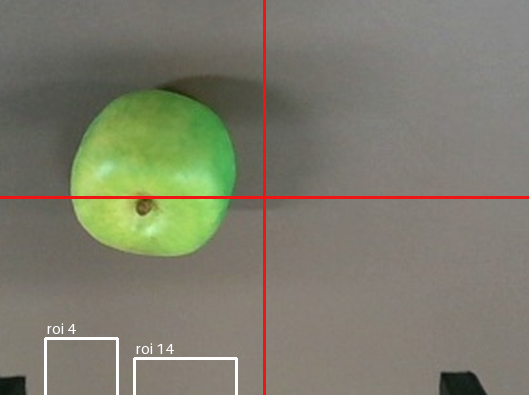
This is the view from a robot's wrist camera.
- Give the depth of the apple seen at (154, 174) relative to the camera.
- ~0.312 m
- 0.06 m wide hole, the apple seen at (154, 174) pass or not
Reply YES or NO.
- NO
